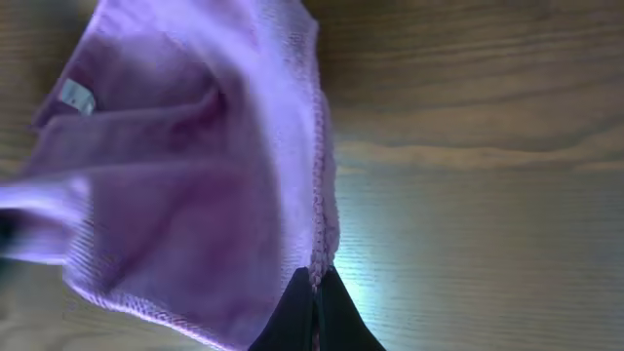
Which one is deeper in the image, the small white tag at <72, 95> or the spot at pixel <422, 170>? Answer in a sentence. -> Between the small white tag at <72, 95> and the spot at pixel <422, 170>, the one that lies farther from the camera is the small white tag at <72, 95>.
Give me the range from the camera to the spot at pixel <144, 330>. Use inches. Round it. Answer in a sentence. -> The distance between the lens and the spot at pixel <144, 330> is 13in.
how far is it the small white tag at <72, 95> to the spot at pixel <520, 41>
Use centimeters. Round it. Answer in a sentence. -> The distance of the small white tag at <72, 95> from the spot at pixel <520, 41> is about 35cm.
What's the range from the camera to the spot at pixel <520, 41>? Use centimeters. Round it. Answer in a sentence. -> The spot at pixel <520, 41> has a depth from the camera of 20cm.
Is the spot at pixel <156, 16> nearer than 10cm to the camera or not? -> No
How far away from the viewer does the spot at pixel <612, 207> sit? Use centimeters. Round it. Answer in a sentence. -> Looking through the camera, the spot at pixel <612, 207> is about 21cm away.
